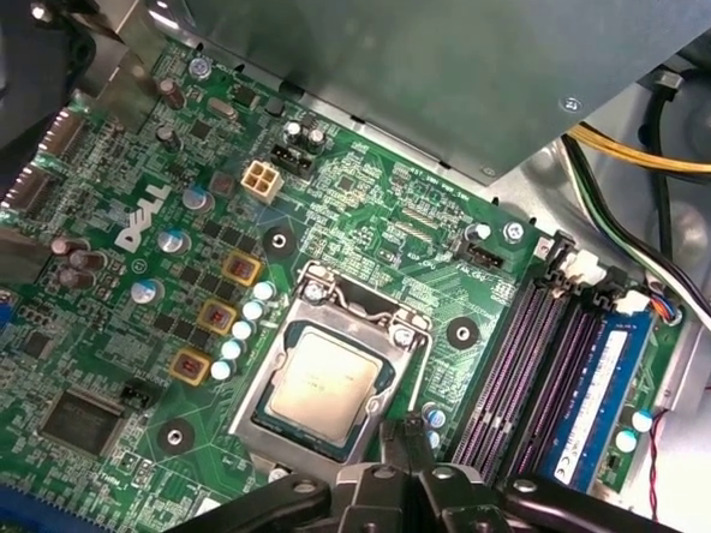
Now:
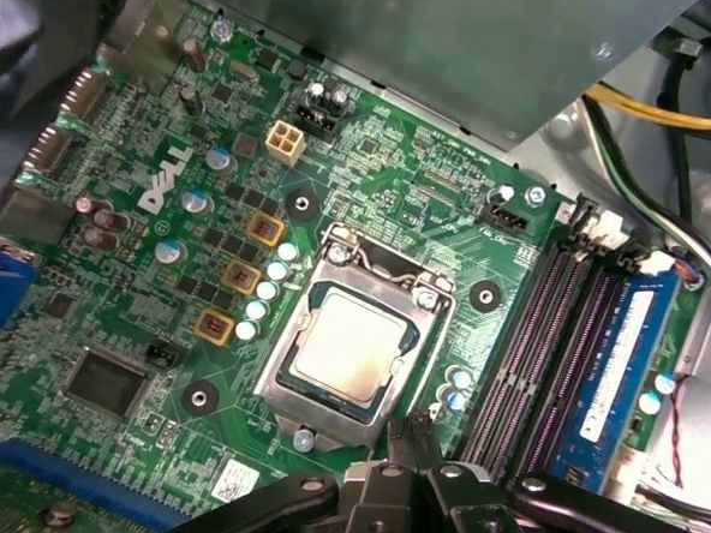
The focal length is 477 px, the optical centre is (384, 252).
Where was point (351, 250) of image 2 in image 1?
[327, 288]
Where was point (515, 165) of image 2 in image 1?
[495, 199]
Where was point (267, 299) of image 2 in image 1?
[242, 338]
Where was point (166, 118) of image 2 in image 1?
[144, 155]
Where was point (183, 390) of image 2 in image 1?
[159, 429]
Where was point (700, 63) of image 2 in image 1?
[682, 94]
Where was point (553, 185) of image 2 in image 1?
[532, 219]
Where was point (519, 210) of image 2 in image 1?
[497, 247]
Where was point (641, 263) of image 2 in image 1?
[618, 302]
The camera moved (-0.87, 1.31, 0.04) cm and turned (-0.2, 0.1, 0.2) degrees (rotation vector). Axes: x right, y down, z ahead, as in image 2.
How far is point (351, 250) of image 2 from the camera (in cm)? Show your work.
Match in image 1: (327, 288)
Lens distortion: small
Without the rotation = (327, 288) rotated by (0.2, -0.1, -0.2) degrees = (326, 287)
Disparity in y = 287 - 250 = 37 px
Pixels from centre = 287 - 252 = 35 px
Depth = (focal length · move down - pixels from centre · move ahead) / disparity = (477 · 1.31 - 35 · 0.04) / 37 = (624.87 - 1.4) / 37 = 623.47 / 37 = 16.9 cm
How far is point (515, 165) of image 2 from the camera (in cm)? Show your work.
Match in image 1: (495, 199)
Lens distortion: small
Without the rotation = (495, 199) rotated by (0.2, -0.1, -0.2) degrees = (494, 197)
Disparity in y = 197 - 165 = 32 px
Pixels from centre = 197 - 252 = -55 px
Depth = (focal length · move down - pixels from centre · move ahead) / disparity = (477 · 1.31 - (-55) · 0.04) / 32 = (624.87 - (-2.2)) / 32 = 627.07 / 32 = 19.6 cm
